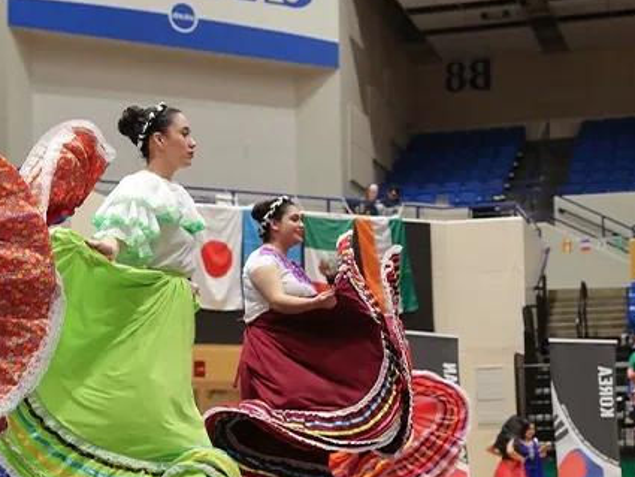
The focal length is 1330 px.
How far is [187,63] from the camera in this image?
1542 cm

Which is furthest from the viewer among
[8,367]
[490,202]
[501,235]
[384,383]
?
[490,202]

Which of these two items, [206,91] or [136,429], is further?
[206,91]

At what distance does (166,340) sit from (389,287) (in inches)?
52.9

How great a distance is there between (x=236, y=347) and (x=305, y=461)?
25.0 ft

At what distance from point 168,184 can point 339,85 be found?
12.1 m

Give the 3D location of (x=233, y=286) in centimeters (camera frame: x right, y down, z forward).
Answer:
(-79, 45, 1257)

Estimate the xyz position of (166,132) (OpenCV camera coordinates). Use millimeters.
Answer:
(-515, -362, 4520)

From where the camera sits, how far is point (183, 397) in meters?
4.03

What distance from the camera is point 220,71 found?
15656mm

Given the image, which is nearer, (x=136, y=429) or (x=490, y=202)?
(x=136, y=429)

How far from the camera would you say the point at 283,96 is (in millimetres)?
16191

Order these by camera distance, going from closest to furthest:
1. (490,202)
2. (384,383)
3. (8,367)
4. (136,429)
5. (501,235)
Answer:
(8,367), (136,429), (384,383), (501,235), (490,202)

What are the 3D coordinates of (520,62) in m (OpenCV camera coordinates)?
(3.23, -2.81, 21.28)

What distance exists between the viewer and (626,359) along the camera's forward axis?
41.3 feet

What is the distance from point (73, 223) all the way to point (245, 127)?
4565mm

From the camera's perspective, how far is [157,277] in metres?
4.15

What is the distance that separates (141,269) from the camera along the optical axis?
13.5 ft

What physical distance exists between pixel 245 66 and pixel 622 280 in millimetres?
5508

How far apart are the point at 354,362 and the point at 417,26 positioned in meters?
15.1

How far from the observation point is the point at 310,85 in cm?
1630

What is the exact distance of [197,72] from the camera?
1552 centimetres

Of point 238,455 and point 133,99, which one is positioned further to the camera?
point 133,99
